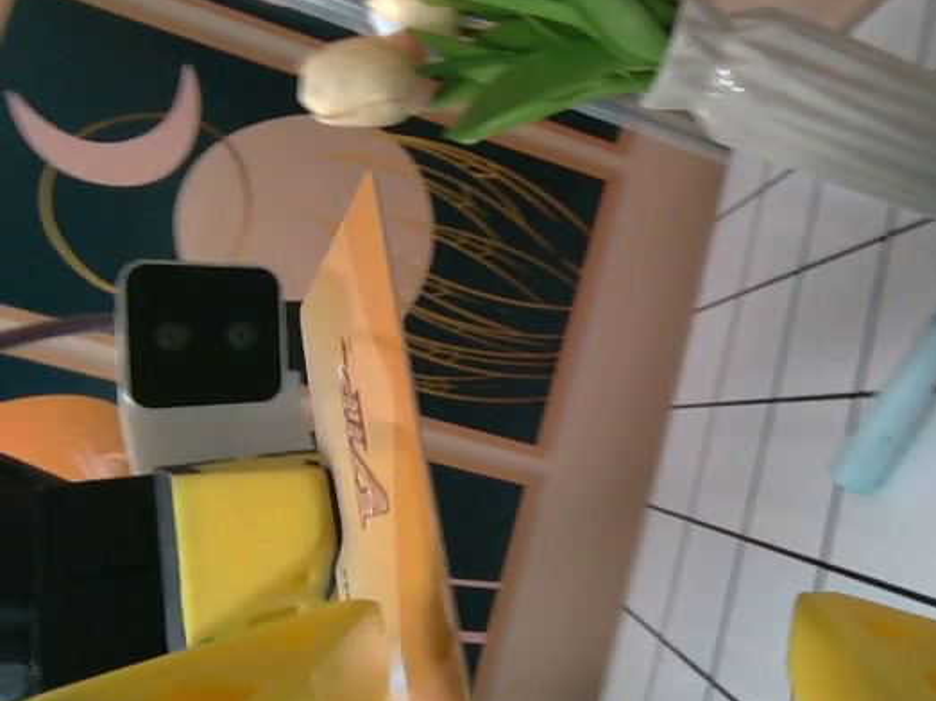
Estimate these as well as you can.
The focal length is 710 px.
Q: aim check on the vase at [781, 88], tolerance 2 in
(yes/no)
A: No
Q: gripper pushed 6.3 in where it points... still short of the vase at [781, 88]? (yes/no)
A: Yes
